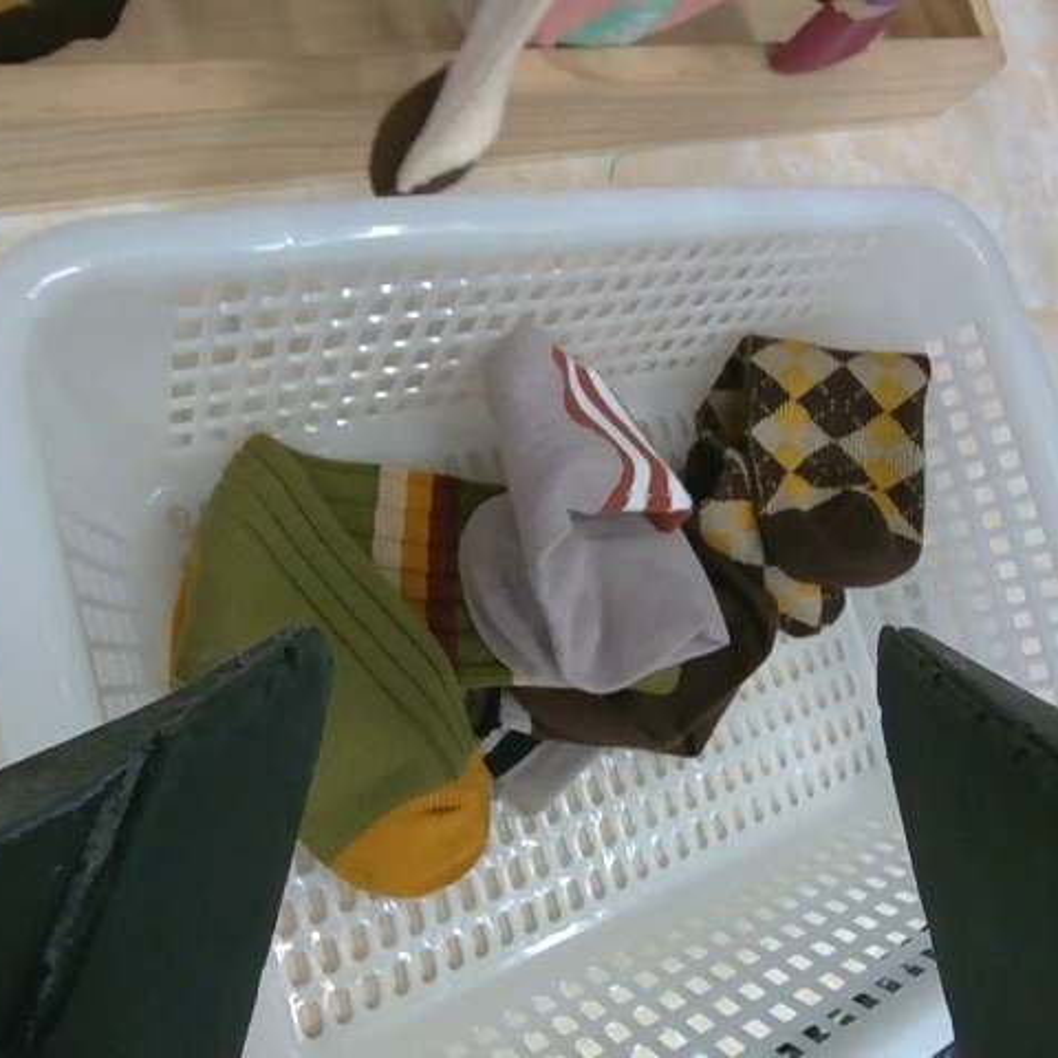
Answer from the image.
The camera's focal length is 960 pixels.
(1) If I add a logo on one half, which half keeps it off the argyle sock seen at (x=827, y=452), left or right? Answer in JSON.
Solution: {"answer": "left"}
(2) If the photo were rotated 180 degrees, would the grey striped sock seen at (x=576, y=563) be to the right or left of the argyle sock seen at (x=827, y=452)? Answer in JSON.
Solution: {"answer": "right"}
